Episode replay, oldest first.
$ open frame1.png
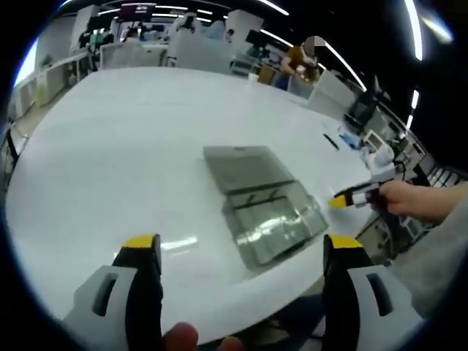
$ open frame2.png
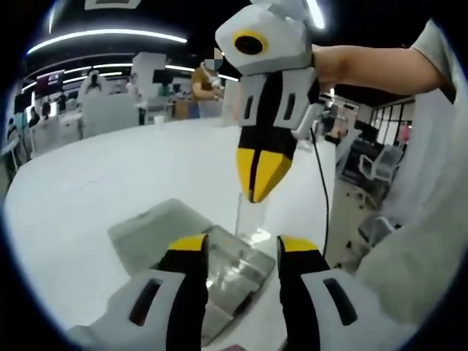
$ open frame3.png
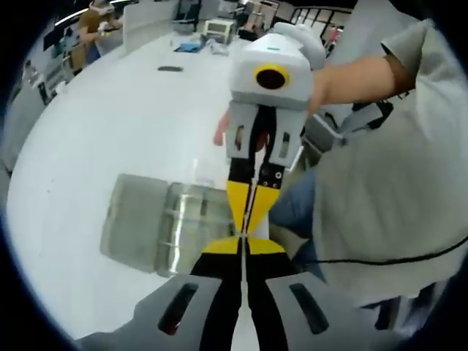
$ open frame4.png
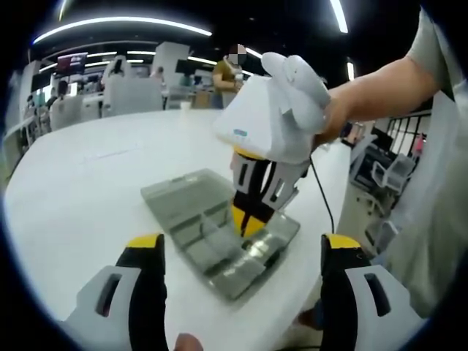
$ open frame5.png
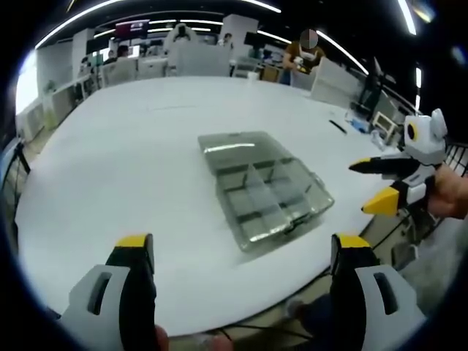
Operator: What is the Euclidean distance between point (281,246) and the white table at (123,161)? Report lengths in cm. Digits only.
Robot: 33.5
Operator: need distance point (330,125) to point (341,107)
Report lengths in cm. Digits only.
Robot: 95.8
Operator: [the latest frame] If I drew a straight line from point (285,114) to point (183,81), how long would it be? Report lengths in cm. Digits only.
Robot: 64.2
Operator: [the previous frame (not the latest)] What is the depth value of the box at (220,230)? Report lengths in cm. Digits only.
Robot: 18.9
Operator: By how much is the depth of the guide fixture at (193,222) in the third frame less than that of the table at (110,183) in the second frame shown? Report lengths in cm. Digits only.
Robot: 6.0
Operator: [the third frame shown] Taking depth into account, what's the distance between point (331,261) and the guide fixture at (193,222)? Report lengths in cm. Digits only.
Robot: 25.7
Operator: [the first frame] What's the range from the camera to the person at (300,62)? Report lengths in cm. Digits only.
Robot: 128.0
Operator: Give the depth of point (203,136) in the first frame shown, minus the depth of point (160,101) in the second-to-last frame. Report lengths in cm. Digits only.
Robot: -75.4
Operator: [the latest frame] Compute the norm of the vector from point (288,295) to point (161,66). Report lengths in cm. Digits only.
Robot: 287.7
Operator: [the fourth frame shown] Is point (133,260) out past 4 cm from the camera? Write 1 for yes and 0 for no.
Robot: 1
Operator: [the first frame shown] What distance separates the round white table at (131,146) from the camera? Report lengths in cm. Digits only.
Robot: 27.2
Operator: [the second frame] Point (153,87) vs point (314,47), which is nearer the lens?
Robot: point (314,47)
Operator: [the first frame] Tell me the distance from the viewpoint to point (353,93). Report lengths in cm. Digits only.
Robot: 121.0
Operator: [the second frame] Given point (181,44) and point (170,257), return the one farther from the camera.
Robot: point (181,44)
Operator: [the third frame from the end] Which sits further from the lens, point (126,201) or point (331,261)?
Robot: point (126,201)
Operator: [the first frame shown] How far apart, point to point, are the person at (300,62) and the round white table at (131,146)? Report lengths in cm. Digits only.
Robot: 172.5
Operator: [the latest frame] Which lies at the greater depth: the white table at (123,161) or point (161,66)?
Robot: point (161,66)
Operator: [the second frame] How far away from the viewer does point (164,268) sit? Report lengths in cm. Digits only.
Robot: 6.1
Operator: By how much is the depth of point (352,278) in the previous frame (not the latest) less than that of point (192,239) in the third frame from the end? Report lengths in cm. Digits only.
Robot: 20.6
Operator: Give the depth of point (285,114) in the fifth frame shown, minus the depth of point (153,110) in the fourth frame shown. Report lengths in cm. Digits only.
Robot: -52.0
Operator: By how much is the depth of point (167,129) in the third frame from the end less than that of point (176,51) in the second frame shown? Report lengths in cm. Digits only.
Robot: 298.4
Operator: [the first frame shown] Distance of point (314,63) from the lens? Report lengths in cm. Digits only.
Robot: 120.5
